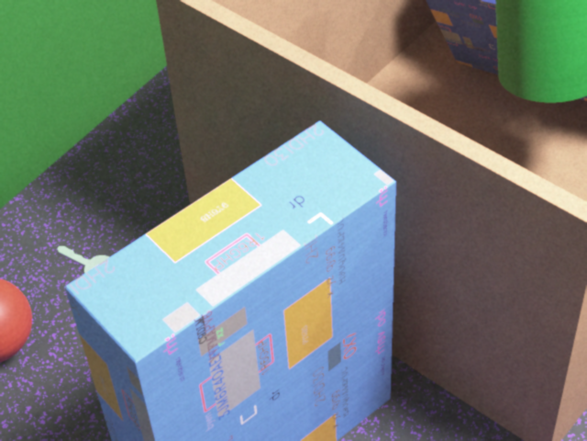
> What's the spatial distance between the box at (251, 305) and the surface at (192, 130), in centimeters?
22.6 centimeters
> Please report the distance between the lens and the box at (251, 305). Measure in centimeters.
61.7 centimeters
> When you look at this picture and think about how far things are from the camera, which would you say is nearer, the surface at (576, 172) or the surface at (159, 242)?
the surface at (159, 242)
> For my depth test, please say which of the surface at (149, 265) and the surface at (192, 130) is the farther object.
the surface at (192, 130)
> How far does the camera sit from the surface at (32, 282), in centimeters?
87.6 centimeters
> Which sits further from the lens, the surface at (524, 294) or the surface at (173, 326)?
the surface at (524, 294)
